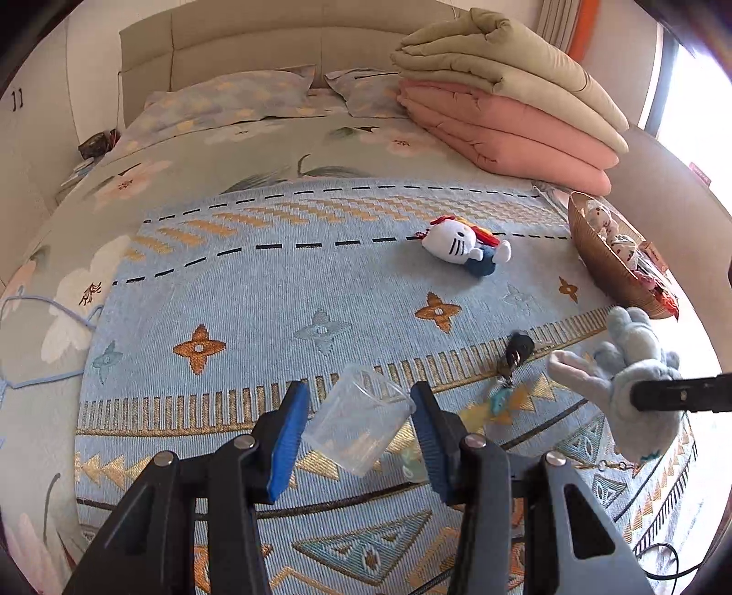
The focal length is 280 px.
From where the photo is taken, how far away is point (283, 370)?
7.55 inches

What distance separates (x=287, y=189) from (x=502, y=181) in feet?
1.37

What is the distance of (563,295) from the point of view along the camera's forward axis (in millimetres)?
270

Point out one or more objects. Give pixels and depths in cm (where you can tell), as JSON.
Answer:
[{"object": "clear plastic cup", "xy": [357, 419]}, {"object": "golden woven basket", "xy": [608, 270]}, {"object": "white cat plush", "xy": [464, 249], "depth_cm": 25.4}]

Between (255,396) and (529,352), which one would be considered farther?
(529,352)

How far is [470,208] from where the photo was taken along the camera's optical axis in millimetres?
361

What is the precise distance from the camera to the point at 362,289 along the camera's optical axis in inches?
9.66

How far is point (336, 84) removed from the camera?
33.07 inches

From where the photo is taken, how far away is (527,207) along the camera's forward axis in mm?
405

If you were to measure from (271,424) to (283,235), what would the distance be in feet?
0.76

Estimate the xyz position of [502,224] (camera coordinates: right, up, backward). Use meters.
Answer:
(0.201, 0.127, -0.344)

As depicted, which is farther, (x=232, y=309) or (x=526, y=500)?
(x=232, y=309)

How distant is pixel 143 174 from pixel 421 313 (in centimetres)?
62.7

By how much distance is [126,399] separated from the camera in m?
0.16

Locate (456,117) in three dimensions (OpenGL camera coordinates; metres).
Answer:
(0.224, 0.453, -0.502)

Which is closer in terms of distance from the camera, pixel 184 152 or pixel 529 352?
pixel 529 352

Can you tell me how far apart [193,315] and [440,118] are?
690mm

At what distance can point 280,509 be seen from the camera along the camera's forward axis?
13.4cm
